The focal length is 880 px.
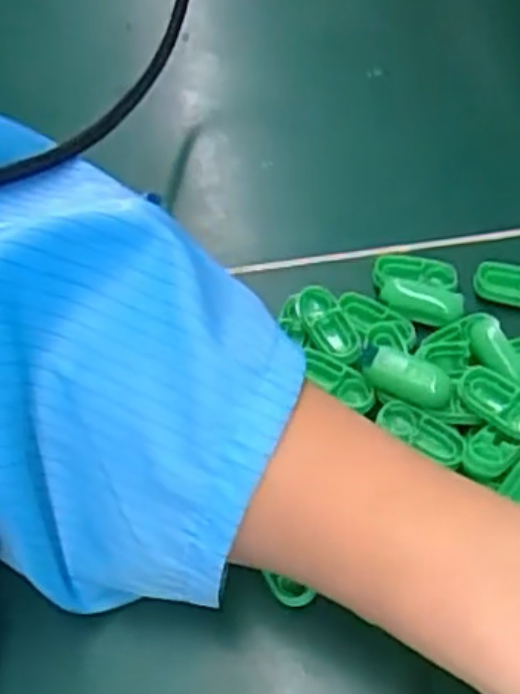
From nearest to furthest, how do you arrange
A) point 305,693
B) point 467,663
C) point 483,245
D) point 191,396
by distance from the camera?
point 467,663 < point 191,396 < point 305,693 < point 483,245

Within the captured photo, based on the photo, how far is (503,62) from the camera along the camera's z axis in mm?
415

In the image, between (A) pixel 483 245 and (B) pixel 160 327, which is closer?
(B) pixel 160 327

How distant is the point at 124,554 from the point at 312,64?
28.5cm

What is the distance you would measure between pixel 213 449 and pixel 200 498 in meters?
0.015

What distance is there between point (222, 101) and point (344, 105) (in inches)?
2.41

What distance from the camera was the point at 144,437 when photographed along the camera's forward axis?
258 mm

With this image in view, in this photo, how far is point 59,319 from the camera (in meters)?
0.266

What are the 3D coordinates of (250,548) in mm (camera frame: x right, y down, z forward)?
(-3, 60, 257)

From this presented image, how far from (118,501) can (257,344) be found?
6.3cm

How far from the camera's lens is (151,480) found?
0.845 feet

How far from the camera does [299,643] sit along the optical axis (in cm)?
30.2

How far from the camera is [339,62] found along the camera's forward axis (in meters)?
0.449

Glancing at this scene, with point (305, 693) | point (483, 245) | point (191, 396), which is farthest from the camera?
point (483, 245)

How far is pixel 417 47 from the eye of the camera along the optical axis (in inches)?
17.08

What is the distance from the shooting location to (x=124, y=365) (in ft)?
0.864

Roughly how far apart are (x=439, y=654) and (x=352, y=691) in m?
0.085

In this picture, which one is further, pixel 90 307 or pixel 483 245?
pixel 483 245

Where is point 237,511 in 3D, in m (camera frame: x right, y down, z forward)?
(-0.006, 0.048, 0.250)

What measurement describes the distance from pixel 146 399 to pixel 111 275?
0.125ft

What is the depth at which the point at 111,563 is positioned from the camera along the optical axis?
0.897 feet

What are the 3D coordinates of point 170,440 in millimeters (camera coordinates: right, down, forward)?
(-25, 28, 256)
